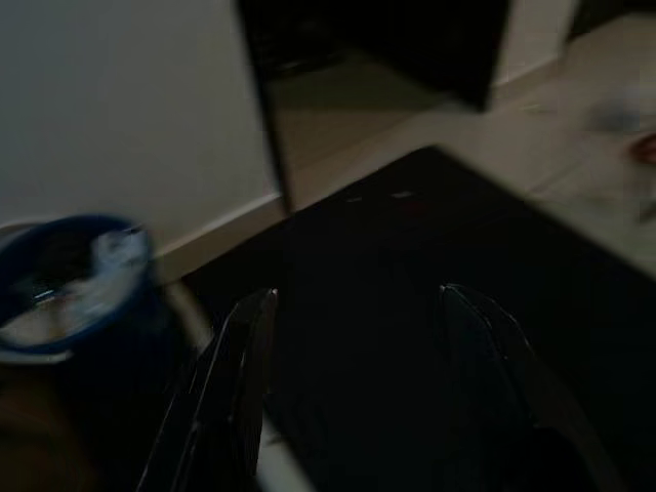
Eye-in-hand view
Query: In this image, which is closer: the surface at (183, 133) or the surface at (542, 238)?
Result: Should be the surface at (183, 133).
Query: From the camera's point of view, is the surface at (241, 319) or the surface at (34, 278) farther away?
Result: The surface at (34, 278) is the more distant one.
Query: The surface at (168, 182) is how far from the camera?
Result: It's about 91.9 cm away.
